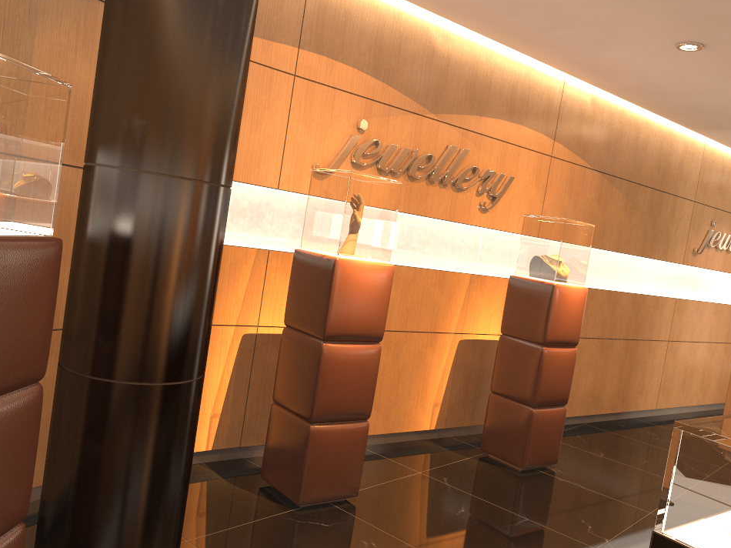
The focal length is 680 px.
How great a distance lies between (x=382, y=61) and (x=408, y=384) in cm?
250

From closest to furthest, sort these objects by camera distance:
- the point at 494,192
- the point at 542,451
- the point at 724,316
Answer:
1. the point at 542,451
2. the point at 494,192
3. the point at 724,316

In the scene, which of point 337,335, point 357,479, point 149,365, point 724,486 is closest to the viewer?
point 724,486

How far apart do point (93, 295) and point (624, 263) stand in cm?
592

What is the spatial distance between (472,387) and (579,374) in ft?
5.29

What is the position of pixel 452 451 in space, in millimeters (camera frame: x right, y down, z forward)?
(715, 1452, 5582)

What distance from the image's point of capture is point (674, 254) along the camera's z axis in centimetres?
783

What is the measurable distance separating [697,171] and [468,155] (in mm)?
3828

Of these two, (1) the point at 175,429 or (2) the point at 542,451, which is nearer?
(1) the point at 175,429

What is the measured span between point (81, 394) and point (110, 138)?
1021mm

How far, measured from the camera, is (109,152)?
268 centimetres

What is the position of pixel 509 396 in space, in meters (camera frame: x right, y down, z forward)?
(1.15, 0.98, 5.44)

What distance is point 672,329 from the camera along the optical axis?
8.07m

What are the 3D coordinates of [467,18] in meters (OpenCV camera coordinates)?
(0.74, -1.86, 4.97)

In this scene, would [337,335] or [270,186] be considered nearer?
[337,335]

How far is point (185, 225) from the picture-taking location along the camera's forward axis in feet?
9.03

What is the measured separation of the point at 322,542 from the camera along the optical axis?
11.9ft

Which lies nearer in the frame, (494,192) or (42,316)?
(42,316)

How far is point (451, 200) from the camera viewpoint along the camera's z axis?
18.0ft

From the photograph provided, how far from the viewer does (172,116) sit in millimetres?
2667

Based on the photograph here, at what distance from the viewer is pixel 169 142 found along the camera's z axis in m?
2.67

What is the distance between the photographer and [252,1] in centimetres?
286

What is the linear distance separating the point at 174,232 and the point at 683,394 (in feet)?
25.1
